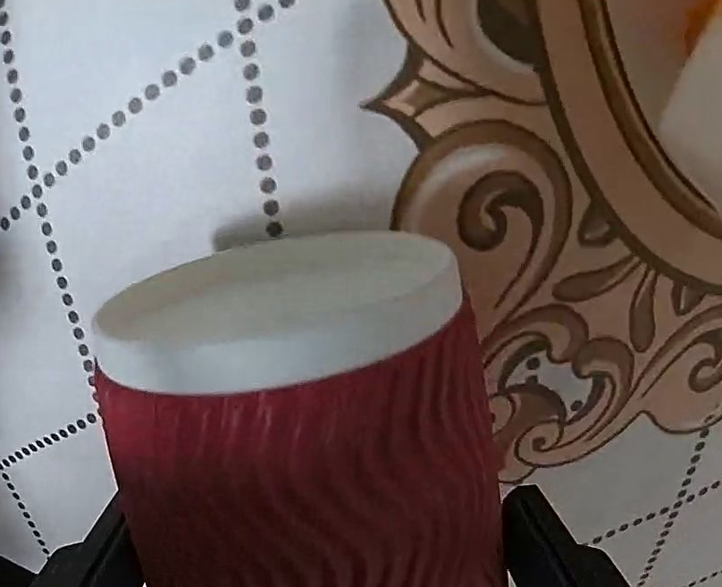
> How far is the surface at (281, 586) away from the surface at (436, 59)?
3.7 in
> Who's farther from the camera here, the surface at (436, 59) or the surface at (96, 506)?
the surface at (96, 506)
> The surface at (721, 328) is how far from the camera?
4.6 in
